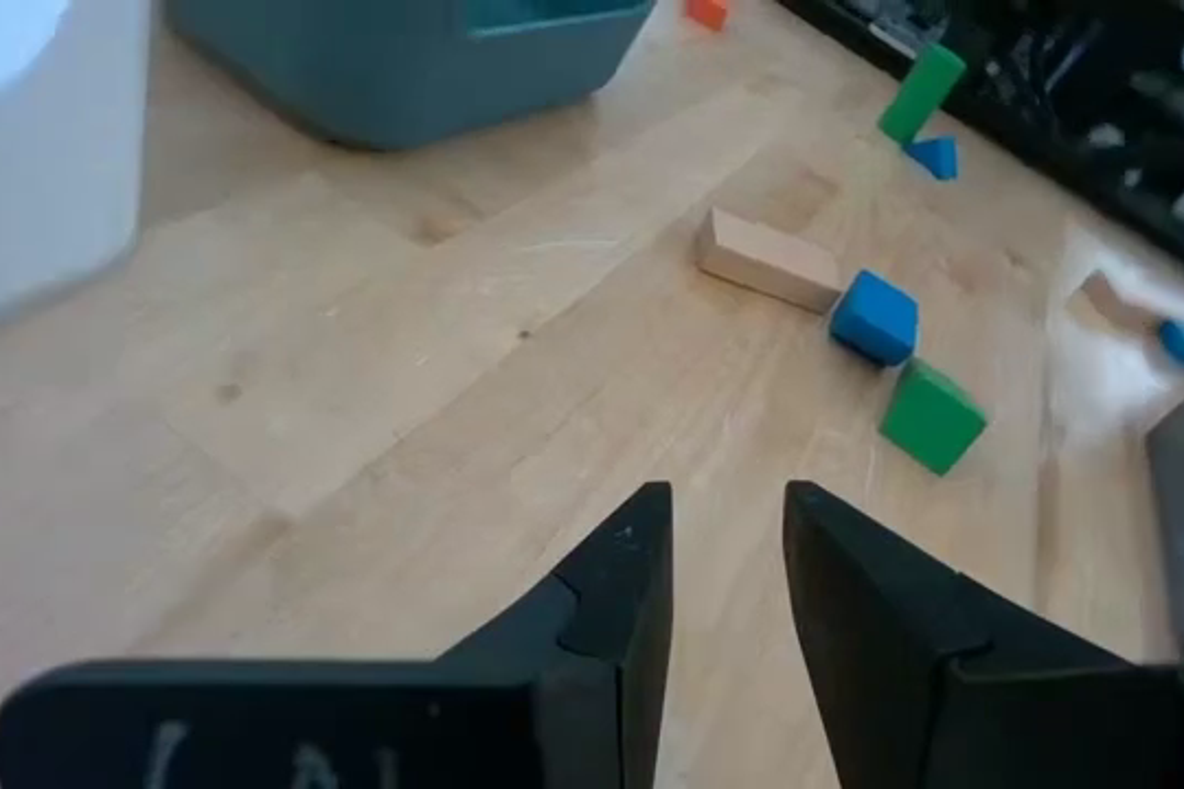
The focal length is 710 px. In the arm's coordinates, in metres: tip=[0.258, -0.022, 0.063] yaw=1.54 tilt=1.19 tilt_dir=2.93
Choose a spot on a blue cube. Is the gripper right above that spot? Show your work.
Blue cube: pixel (878, 310)
Where the gripper would land: (570, 702)
Gap right in the picture ≈ 0.105 m
Gap up in the picture ≈ 0.168 m
Picture right, in the arm's axes = (cos(yaw), sin(yaw)) = (cos(1.54), sin(1.54)) = (0.031, 1.000)
Picture up, in the arm's axes = (-sin(yaw), cos(yaw)) = (-1.000, 0.031)
Move = gap right × picture right + gap up × picture up = 0.105 × (0.031, 1.000) + 0.168 × (-1.000, 0.031) = (-0.165, 0.110) m
Goal = tip + move = (0.258, -0.022) + (-0.165, 0.110) = (0.093, 0.088) m
Length of the move = √((-0.165)² + 0.110²) = 0.198 m
Lined up (within 0.02 m)? 0.198 ≥ 0.02, so no
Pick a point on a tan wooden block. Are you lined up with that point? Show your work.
Tan wooden block: pixel (755, 255)
Where the gripper would land: (570, 702)
Gap right in the picture ≈ 0.053 m
Gap up in the picture ≈ 0.185 m
Picture right, in the arm's axes = (cos(yaw), sin(yaw)) = (cos(1.54), sin(1.54)) = (0.031, 1.000)
Picture up, in the arm's axes = (-sin(yaw), cos(yaw)) = (-1.000, 0.031)
Move = gap right × picture right + gap up × picture up = 0.053 × (0.031, 1.000) + 0.185 × (-1.000, 0.031) = (-0.183, 0.059) m
Goal = tip + move = (0.258, -0.022) + (-0.183, 0.059) = (0.075, 0.037) m
Length of the move = √((-0.183)² + 0.059²) = 0.192 m
Lined up (within 0.02 m)? 0.192 ≥ 0.02, so no
